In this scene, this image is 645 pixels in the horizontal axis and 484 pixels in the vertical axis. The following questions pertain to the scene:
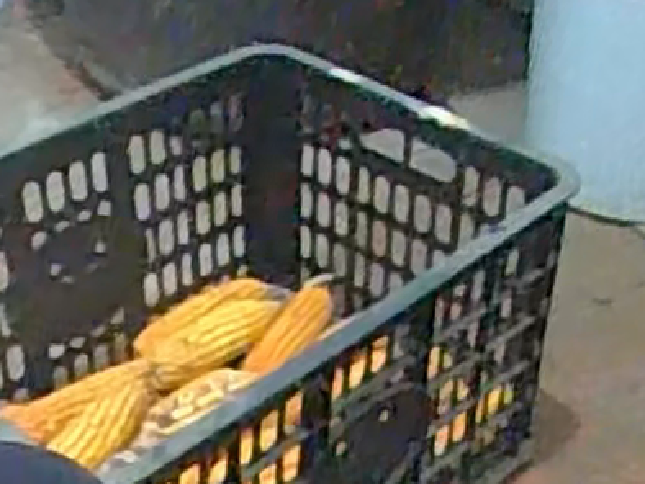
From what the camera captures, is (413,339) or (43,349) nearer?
(413,339)

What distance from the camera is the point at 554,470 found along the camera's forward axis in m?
1.136

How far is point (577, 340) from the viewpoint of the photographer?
1341 mm

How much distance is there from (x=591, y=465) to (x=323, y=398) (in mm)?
423

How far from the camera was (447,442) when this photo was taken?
1.021 meters

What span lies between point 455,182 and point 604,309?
0.390 m

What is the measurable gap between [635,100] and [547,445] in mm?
564

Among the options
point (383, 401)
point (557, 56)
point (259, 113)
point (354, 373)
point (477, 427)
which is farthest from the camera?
point (557, 56)

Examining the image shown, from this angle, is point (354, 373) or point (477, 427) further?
point (477, 427)

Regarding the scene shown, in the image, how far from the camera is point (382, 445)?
933 mm

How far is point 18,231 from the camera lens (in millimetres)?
1053

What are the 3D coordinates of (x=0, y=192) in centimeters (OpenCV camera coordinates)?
(-25.4, -3.9, 102.2)

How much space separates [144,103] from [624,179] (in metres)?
0.694

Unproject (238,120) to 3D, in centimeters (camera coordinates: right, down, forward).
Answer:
(-7.7, -11.2, 118.7)

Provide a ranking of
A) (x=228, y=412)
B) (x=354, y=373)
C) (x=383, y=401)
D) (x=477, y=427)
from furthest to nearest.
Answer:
(x=477, y=427)
(x=383, y=401)
(x=354, y=373)
(x=228, y=412)

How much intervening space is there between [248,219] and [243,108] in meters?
0.130

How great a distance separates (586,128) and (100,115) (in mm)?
696

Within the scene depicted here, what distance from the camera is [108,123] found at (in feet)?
3.605

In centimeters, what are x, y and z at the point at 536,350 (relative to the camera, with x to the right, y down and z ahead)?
(18.1, 9.2, 106.4)

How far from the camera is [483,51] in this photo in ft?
7.320

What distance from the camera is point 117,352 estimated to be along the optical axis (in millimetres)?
1175

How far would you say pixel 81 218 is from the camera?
1.097m

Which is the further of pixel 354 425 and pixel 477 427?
pixel 477 427
